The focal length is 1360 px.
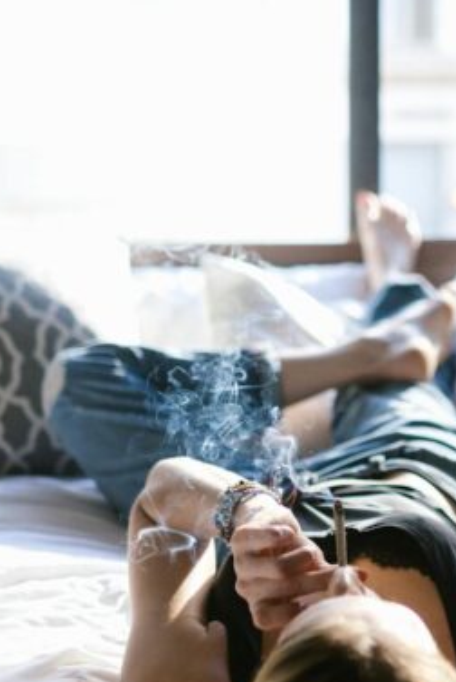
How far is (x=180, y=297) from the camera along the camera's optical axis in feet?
8.71

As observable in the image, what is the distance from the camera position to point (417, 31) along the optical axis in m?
3.43

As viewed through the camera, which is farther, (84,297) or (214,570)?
(84,297)

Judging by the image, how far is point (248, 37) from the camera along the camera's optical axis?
3.25 meters

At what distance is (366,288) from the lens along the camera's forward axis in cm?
287

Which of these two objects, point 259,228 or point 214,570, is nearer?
point 214,570

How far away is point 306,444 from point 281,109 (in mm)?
1257

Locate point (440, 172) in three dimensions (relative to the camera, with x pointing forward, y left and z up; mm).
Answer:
(3479, -552, 437)

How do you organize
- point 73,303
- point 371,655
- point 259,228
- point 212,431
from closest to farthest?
point 371,655 → point 212,431 → point 73,303 → point 259,228

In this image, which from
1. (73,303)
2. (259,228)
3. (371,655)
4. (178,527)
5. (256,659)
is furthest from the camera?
(259,228)

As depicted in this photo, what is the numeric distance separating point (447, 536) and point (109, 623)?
39cm

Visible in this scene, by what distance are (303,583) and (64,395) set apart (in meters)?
0.94

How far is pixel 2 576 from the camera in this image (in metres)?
1.66

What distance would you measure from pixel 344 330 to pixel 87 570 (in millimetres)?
896

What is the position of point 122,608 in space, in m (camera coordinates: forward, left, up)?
(1.59, 0.12, -0.31)

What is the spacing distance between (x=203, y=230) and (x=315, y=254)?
324 millimetres

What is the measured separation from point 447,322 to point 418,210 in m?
1.11

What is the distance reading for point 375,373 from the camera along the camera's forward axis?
2.16 m

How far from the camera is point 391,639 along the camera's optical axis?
100 cm

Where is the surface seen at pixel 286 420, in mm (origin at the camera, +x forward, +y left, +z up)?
(2195, -96, -128)

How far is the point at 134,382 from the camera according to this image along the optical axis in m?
2.05

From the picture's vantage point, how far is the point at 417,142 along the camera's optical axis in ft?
11.1

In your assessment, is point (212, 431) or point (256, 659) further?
point (212, 431)
